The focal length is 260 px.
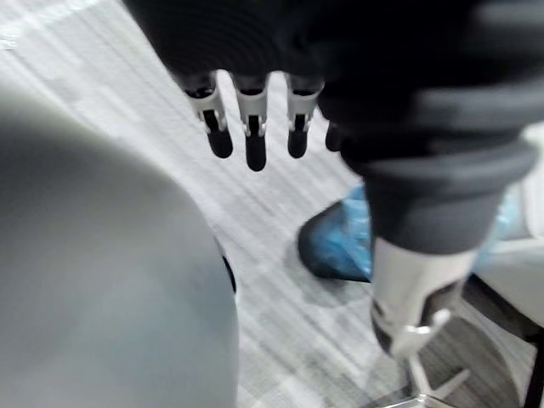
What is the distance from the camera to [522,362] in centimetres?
89.7

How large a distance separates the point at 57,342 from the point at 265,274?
1.771ft

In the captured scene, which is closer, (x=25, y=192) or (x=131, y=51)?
(x=25, y=192)

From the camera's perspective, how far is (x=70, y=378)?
96mm

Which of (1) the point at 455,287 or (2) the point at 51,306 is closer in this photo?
(1) the point at 455,287

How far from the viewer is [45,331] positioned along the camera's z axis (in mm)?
97

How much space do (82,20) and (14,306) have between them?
0.80m

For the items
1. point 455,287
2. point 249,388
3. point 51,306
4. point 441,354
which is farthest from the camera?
point 441,354

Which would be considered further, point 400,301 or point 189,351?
point 189,351

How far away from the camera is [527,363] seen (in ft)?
2.97

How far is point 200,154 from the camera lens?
633 millimetres

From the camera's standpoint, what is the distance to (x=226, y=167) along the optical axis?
0.65 metres

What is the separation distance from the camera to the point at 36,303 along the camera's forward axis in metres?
0.10

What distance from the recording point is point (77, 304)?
10.9 cm

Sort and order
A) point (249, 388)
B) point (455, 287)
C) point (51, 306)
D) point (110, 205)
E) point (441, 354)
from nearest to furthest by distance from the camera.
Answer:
1. point (455, 287)
2. point (51, 306)
3. point (110, 205)
4. point (249, 388)
5. point (441, 354)

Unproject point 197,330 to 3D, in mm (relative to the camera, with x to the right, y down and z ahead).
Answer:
(-54, 79, 170)

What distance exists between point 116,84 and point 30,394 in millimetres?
690

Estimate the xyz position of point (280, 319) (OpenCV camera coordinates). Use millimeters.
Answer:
(4, 257, 612)

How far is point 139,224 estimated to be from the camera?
159 millimetres

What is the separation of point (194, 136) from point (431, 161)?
0.66 m

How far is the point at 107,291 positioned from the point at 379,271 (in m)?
0.12

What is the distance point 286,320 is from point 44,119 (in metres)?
0.58

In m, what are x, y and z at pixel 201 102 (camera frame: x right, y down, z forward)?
(-0.038, -0.053, 0.124)
